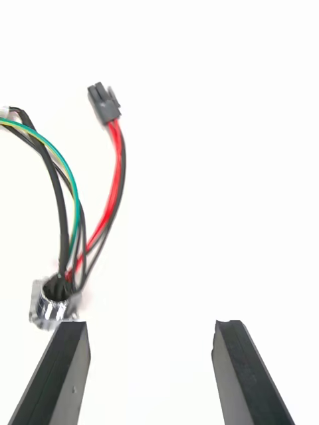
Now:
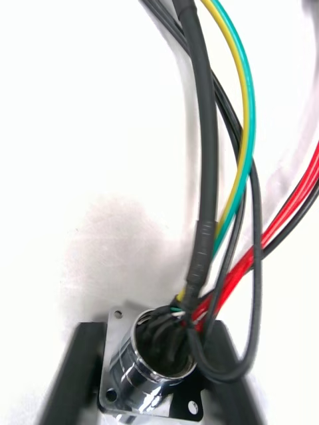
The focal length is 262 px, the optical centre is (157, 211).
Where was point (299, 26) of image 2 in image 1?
[108, 139]
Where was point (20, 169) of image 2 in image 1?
out of view
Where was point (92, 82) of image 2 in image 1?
out of view
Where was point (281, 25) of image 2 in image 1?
[99, 138]
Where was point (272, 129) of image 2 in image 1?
[99, 188]
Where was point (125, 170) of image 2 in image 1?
[17, 210]
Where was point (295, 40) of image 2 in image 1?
[107, 145]
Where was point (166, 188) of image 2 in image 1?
[41, 219]
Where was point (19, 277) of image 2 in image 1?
out of view
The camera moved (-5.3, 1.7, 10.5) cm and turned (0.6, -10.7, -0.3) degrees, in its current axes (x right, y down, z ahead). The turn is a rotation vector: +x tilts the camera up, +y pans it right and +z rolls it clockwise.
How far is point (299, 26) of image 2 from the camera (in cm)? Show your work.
Same point in image 1: (108, 139)
Lens distortion: too large to triangulate
Estimated depth: about 9.8 cm
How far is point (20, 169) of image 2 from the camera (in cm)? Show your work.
Same point in image 1: out of view, so can't triangulate
Estimated depth: about 10.2 cm
